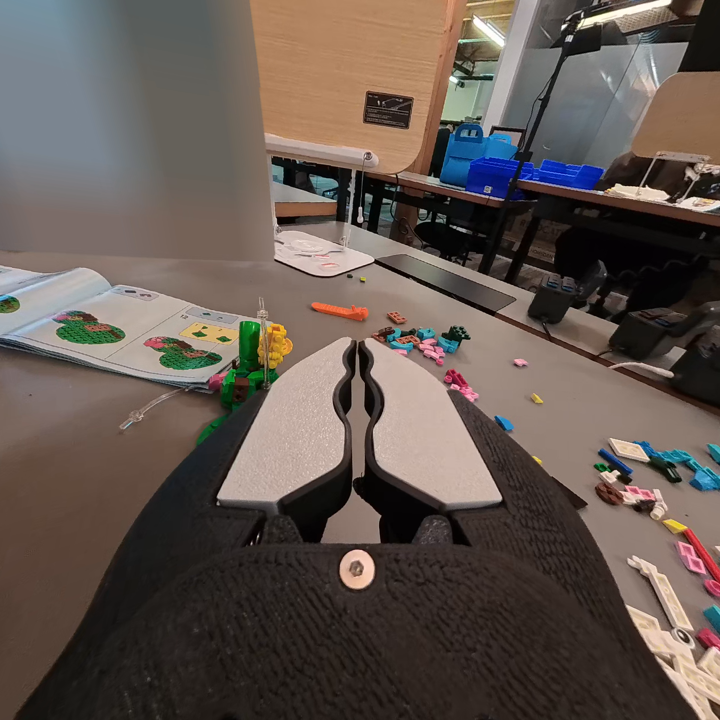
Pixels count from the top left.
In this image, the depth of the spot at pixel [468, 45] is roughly 167 in.
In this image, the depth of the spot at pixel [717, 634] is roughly 6 in.
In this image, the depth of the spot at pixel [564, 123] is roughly 115 in.
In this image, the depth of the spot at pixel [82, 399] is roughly 9 in.
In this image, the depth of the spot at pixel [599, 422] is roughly 11 in.
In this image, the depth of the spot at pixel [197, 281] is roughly 16 in.
